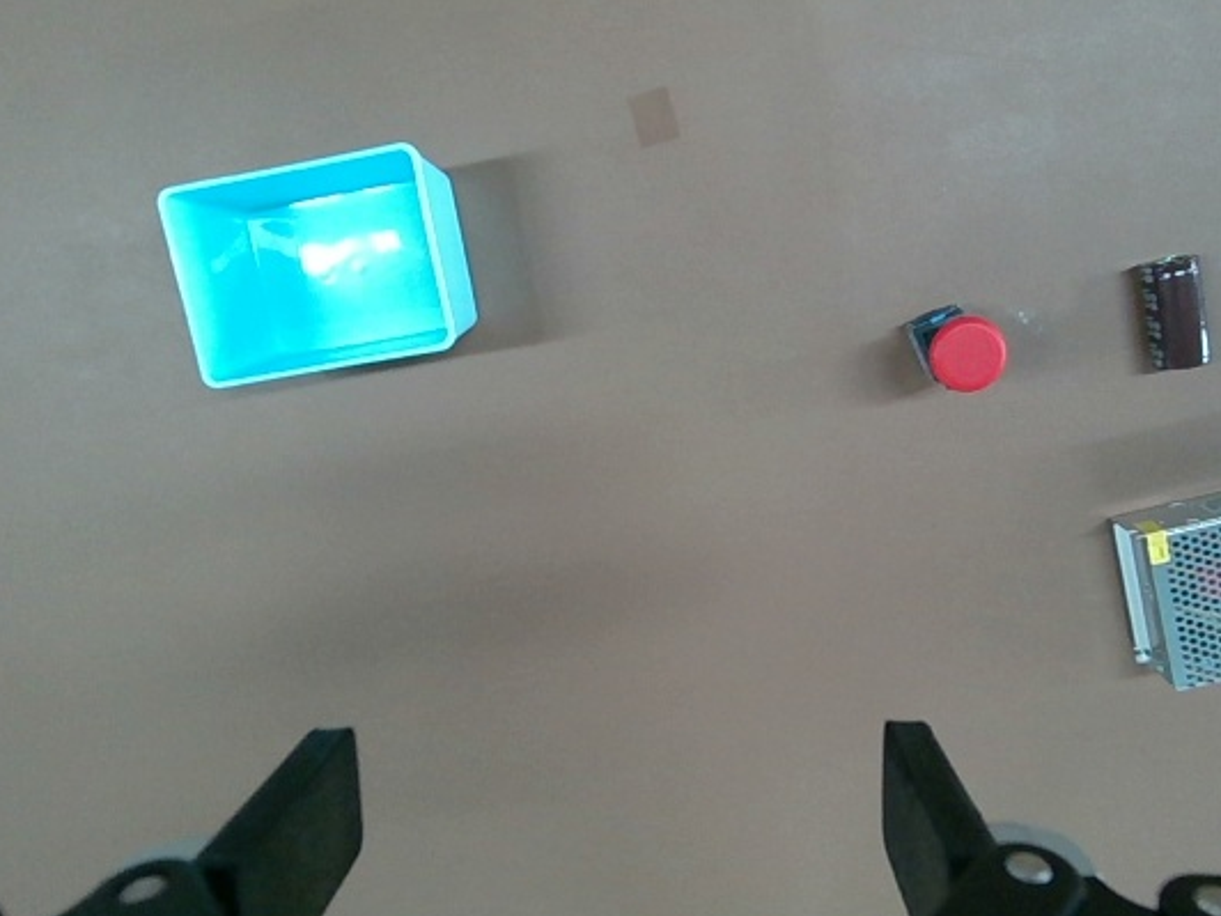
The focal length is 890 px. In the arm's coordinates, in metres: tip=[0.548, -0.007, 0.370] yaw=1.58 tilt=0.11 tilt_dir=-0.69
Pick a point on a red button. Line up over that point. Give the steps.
Red button: pixel (967, 352)
Spot straight below the gripper: (712, 400)
Offset right in the picture ≈ 0.134 m
Offset up in the picture ≈ 0.038 m
Picture right, in the arm's axes = (cos(yaw), sin(yaw)) = (cos(1.58), sin(1.58)) = (-0.009, 1.000)
Picture up, in the arm's axes = (-sin(yaw), cos(yaw)) = (-1.000, -0.009)
Move = offset right · picture right + offset up · picture up = 0.134 · (-0.009, 1.000) + 0.038 · (-1.000, -0.009) = (-0.039, 0.134) m
Target = tip + move = (0.548, -0.007) + (-0.039, 0.134) = (0.509, 0.127) m
Distance to move = √((-0.039)² + 0.134²) = 0.140 m
Already lined up (within 0.02 m)? 0.140 ≥ 0.02, so no
